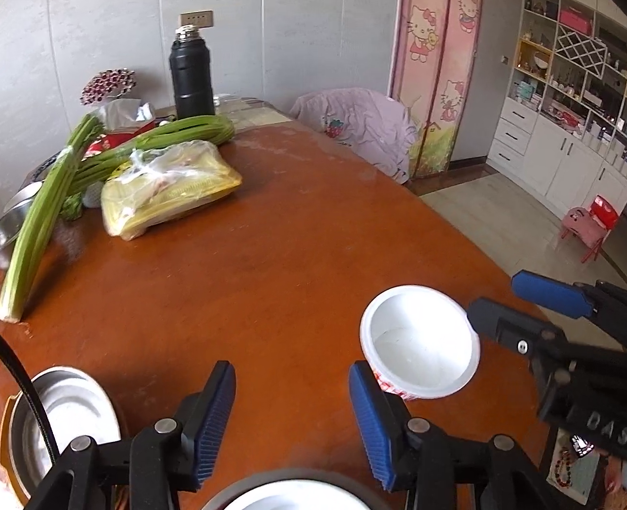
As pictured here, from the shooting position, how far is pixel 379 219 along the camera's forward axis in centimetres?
44.0

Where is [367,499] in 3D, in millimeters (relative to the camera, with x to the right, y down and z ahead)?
(38, 155, 142)

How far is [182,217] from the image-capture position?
415mm

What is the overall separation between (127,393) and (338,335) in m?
0.22

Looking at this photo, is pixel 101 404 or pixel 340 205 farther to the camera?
pixel 340 205

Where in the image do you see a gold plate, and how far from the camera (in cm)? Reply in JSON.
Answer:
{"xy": [69, 413], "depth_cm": 16.7}

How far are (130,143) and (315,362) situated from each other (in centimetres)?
51.0

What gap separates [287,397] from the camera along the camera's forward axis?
9.37 inches

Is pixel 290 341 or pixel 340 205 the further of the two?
pixel 340 205

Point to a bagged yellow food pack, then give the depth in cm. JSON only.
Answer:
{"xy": [172, 184], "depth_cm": 39.4}

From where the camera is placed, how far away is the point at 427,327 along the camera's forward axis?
10.95 inches

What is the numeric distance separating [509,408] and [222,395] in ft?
0.96

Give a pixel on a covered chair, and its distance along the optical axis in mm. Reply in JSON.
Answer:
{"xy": [360, 131], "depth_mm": 1306}

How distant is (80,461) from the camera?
45 mm

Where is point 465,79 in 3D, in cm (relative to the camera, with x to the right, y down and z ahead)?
(112.1, -132.2, 170.7)

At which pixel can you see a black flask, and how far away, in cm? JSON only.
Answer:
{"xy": [191, 75], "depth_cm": 57.1}

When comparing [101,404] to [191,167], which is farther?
[191,167]

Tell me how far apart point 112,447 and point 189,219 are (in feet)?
1.29

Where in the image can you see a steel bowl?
(1, 237)

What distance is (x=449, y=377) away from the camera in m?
0.22

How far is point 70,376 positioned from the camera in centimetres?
17.8

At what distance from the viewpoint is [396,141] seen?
49.60 inches
